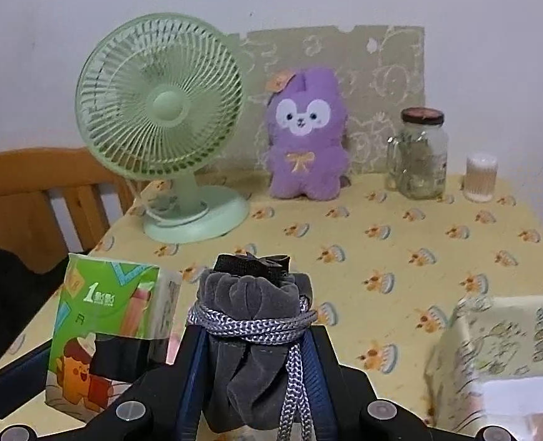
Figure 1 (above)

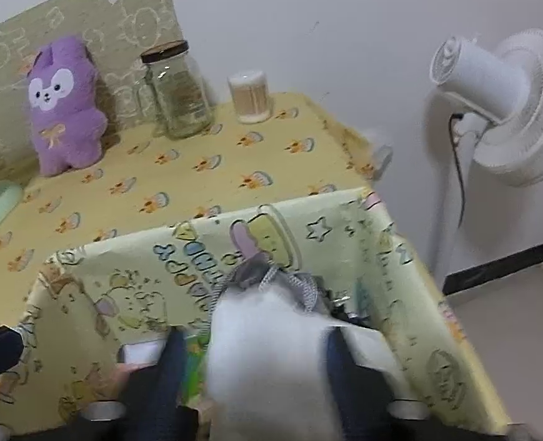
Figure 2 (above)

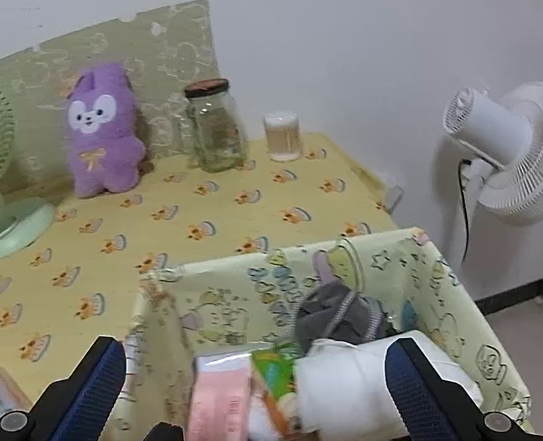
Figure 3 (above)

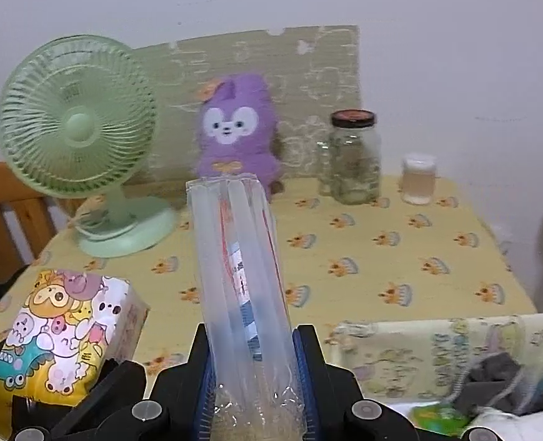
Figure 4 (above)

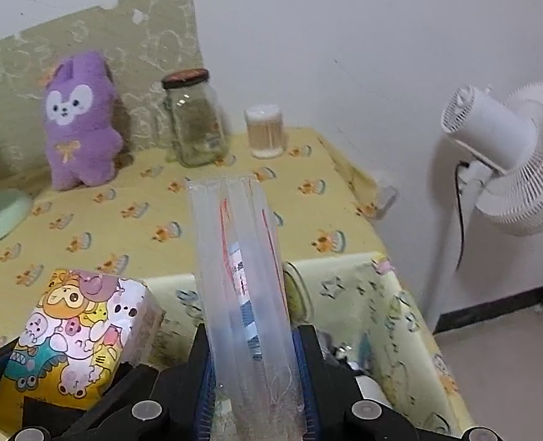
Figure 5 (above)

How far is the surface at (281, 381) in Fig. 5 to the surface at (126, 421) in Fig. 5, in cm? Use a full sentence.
The Euclidean distance from the surface at (281, 381) in Fig. 5 to the surface at (126, 421) in Fig. 5 measures 4.1cm.

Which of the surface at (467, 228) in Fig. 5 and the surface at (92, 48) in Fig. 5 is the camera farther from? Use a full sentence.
From the camera's viewpoint, the farther of the surface at (467, 228) in Fig. 5 and the surface at (92, 48) in Fig. 5 is the surface at (467, 228) in Fig. 5.

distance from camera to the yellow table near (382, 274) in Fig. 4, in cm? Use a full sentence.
The yellow table near (382, 274) in Fig. 4 has a depth from the camera of 44.6cm.

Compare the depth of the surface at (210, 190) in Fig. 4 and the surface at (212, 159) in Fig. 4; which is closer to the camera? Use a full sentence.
From the camera's viewpoint, the closer of the surface at (210, 190) in Fig. 4 and the surface at (212, 159) in Fig. 4 is the surface at (210, 190) in Fig. 4.

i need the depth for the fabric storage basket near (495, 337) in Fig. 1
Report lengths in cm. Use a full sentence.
Looking through the camera, the fabric storage basket near (495, 337) in Fig. 1 is about 24.7cm away.

